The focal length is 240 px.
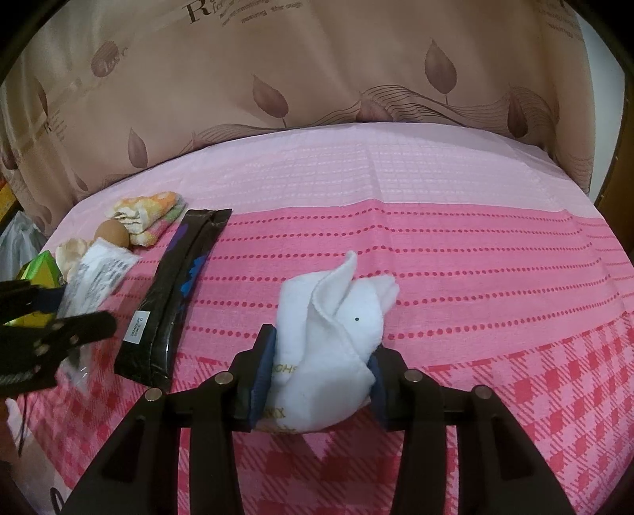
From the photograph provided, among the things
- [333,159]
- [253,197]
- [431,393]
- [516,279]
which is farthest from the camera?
[333,159]

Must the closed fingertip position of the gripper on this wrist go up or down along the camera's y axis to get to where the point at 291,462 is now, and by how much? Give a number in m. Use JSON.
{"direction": "down", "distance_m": 0.052}

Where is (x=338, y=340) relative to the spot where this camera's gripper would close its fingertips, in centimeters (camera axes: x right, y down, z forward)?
(0.7, -1.0, -4.5)

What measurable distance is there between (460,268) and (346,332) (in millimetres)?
102

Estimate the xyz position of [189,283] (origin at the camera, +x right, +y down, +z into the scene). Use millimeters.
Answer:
(-88, 11, 153)

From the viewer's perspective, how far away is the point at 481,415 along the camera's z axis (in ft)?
0.174

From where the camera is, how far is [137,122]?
31.4 cm

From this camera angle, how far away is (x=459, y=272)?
0.138 metres

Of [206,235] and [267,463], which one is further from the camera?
[206,235]

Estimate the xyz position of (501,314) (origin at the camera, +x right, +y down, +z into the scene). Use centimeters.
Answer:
(11.0, 2.8, 11.3)

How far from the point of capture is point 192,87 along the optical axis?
277 millimetres

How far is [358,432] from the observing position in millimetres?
90

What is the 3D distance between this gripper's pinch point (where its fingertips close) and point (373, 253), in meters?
0.065

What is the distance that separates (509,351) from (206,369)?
6.76 inches

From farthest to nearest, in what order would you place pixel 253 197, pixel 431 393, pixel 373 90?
pixel 373 90 > pixel 253 197 > pixel 431 393

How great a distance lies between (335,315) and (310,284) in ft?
0.098

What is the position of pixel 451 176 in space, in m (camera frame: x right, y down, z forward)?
(0.138, -0.093, 0.209)

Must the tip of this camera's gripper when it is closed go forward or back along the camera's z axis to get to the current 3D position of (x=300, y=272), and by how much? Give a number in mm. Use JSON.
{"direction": "forward", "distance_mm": 28}

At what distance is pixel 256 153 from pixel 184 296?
229 mm

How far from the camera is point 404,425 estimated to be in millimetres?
63

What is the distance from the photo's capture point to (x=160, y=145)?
1.165ft

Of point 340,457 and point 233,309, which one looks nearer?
point 340,457

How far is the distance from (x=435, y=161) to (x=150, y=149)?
493 millimetres

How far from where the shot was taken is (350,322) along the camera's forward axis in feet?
0.303

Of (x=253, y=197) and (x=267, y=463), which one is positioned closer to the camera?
(x=267, y=463)

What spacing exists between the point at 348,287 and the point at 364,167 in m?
0.176

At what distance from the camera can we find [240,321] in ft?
0.457
